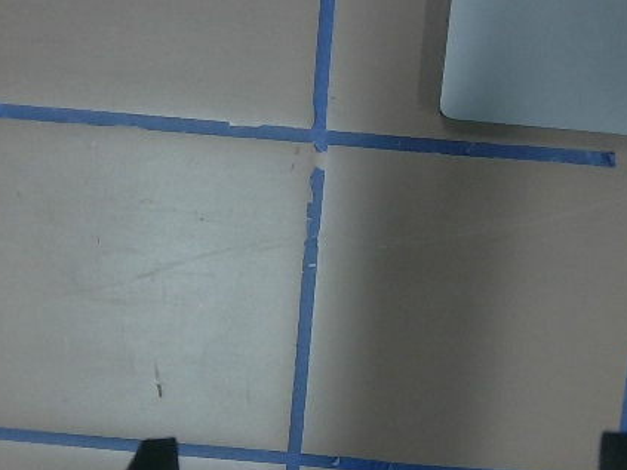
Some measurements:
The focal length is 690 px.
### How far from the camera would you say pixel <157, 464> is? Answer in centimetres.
13.5 centimetres

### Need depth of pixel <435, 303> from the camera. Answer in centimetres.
49.5 centimetres

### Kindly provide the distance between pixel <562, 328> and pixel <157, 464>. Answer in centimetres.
41.7 centimetres

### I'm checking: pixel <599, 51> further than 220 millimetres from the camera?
Yes

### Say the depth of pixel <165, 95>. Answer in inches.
18.7 inches

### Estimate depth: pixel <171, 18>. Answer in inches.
18.3 inches

